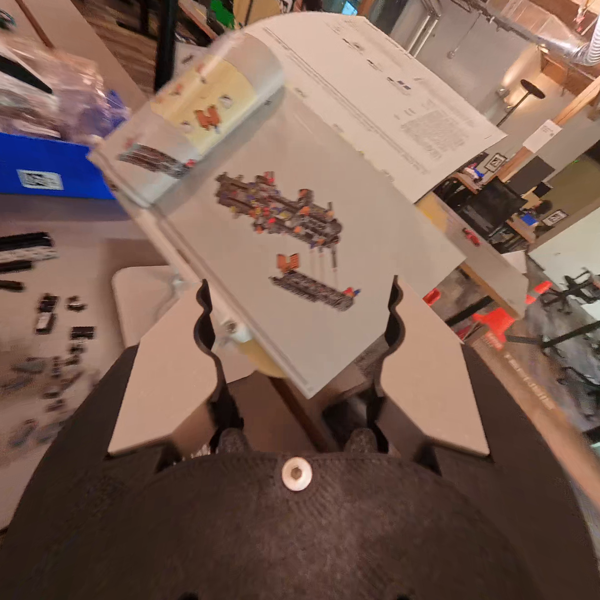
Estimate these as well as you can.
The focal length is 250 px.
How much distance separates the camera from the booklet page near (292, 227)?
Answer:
24.3 centimetres, roughly.
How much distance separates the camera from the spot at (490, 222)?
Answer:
296.6 centimetres, roughly.
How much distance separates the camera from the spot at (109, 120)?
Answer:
43.5 centimetres, roughly.
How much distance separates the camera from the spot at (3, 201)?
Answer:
37.2 centimetres, roughly.
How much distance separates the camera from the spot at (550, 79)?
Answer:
478.7 centimetres, roughly.
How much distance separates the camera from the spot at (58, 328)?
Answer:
31.3 centimetres, roughly.
